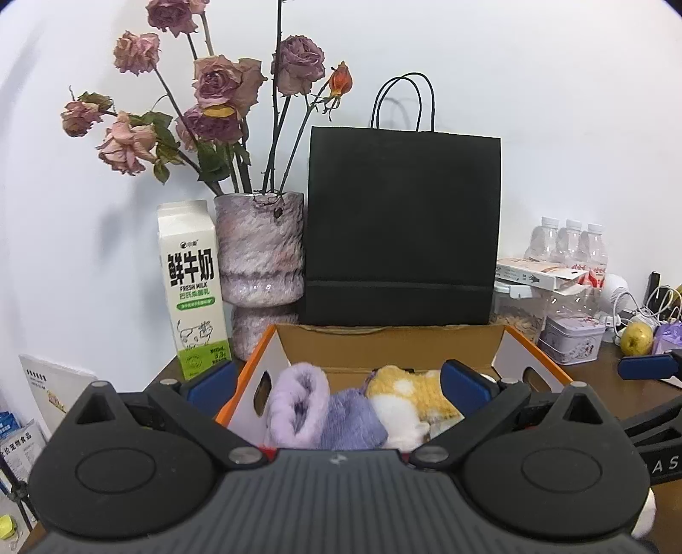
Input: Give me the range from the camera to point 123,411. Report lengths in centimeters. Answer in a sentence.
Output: In camera coordinates, point 123,411 has a depth of 7 cm.
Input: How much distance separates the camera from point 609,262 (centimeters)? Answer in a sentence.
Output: The distance from the camera to point 609,262 comes out to 50 cm.
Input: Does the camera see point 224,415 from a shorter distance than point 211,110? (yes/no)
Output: yes
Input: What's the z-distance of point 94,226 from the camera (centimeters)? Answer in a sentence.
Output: In this image, the depth of point 94,226 is roughly 51 cm.
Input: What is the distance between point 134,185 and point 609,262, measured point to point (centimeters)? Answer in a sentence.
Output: The straight-line distance between point 134,185 and point 609,262 is 97 cm.
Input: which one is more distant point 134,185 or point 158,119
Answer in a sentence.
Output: For point 134,185 versus point 158,119, the deeper object is point 134,185.
